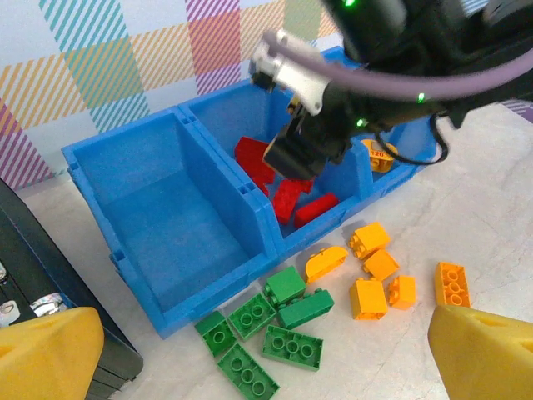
### If something struck the black case near column 39, row 271 on its left as seen in the photo, would the black case near column 39, row 271 move toward the middle or the edge of the frame?
The middle.

### Would you need to subtract from the black case near column 39, row 271's x-coordinate to reach the centre's x?
No.

